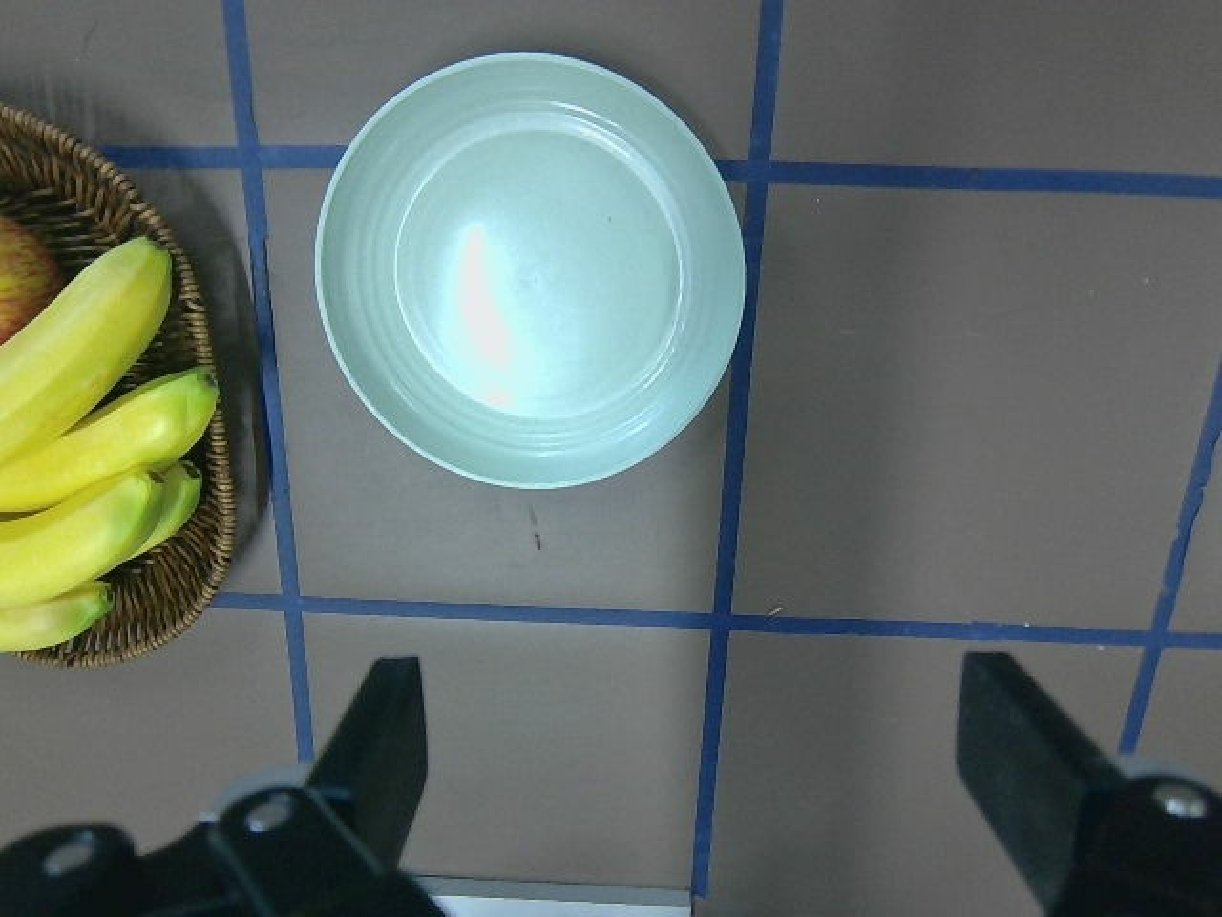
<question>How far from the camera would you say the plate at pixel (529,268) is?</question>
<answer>Somewhere near 16.7 inches.</answer>
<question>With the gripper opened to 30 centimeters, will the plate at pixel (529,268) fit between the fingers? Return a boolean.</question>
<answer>True</answer>
